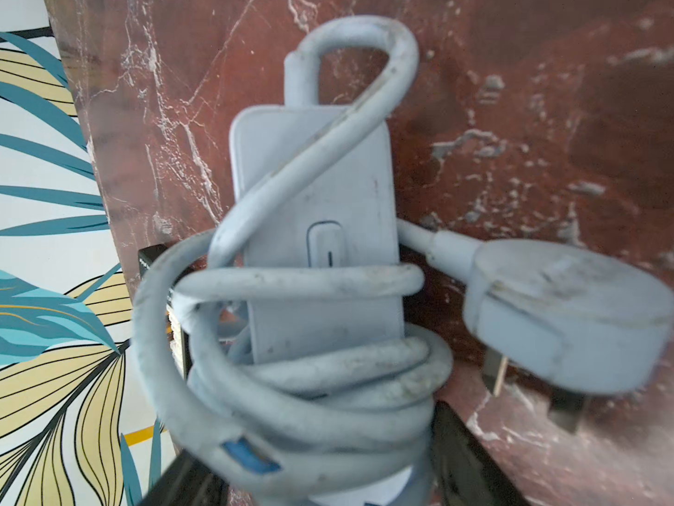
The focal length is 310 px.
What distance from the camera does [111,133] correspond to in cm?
26.2

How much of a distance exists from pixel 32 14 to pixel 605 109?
21.62 inches

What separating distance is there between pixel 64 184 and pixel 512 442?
19.34 inches

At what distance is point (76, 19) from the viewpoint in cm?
25.0

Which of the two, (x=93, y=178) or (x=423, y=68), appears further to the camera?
(x=93, y=178)

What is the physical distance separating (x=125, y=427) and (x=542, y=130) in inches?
21.41

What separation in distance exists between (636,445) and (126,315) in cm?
49.8

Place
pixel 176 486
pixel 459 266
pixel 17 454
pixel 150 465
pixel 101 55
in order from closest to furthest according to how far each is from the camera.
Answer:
pixel 176 486 → pixel 459 266 → pixel 101 55 → pixel 17 454 → pixel 150 465

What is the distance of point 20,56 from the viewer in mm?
336

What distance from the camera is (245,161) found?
7.8 centimetres

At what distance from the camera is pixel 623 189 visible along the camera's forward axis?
0.242 feet

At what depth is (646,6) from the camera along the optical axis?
6.4cm

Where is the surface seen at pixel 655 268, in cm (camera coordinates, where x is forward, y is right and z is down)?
(7.4, 7.4, 0.3)

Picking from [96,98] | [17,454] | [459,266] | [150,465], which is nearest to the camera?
[459,266]

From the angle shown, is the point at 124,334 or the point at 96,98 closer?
the point at 96,98

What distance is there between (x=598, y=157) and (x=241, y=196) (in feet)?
0.29

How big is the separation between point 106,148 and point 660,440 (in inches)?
14.95

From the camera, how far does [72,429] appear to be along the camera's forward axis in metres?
0.38

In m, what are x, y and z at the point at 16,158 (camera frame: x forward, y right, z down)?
(0.337, -0.361, -0.100)

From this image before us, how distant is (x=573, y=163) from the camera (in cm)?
7.8

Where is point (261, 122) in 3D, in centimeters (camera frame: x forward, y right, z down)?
(7.9, -2.0, -3.1)

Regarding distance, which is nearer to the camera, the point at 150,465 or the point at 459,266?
the point at 459,266

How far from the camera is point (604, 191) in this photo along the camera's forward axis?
7.6 cm
